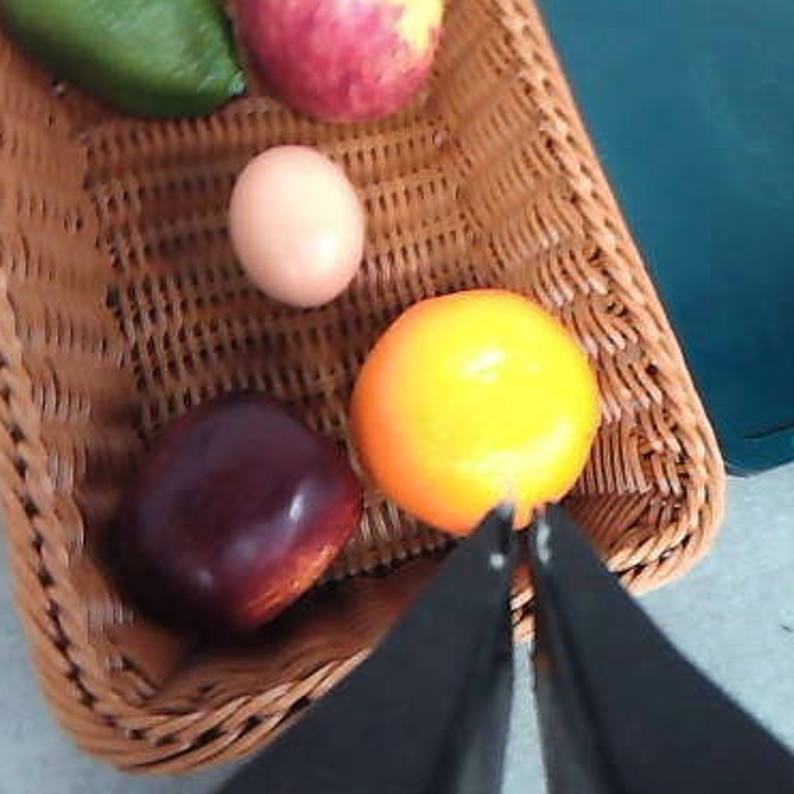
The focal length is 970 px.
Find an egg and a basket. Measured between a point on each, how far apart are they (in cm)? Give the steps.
Egg: pixel (298, 221), depth: about 31.4 cm
Basket: pixel (112, 311), depth: about 32.7 cm
Offset across the image: about 7.1 cm
Depth offset = 32.7 - 31.4 = 1.3 cm
Straight-line distance = sqrt(offset across the image^2 + depth offset^2) = sqrt(7.1^2 + 1.3^2) = 7.2 cm
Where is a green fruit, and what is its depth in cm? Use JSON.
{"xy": [112, 13], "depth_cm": 31.5}
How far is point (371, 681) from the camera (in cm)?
8.4
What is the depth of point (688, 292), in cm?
39.5
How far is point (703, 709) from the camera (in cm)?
8.0
